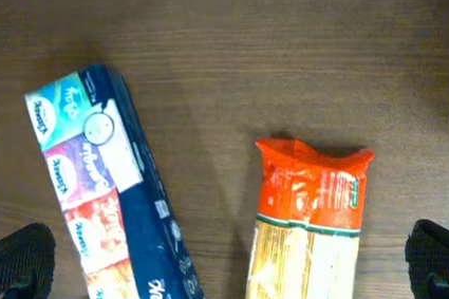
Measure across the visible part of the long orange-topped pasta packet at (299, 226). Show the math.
Actual size ≈ 8.1 cm
Opposite edges: (257, 223), (359, 231)
Size in the image = √((359 − 257)² + (231 − 223)²) = 102 px
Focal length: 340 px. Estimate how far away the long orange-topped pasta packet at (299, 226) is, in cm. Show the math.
Distance = focal length × actual size ÷ size in the image = 340 × 8.1 ÷ 102 = 27.0 cm
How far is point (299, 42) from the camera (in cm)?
32.1
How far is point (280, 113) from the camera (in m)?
0.315
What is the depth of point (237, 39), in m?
0.331
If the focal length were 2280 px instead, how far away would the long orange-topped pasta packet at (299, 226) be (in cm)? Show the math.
Distance = focal length × actual size ÷ size in the image = 2280 × 8.1 ÷ 102 = 181.1 cm
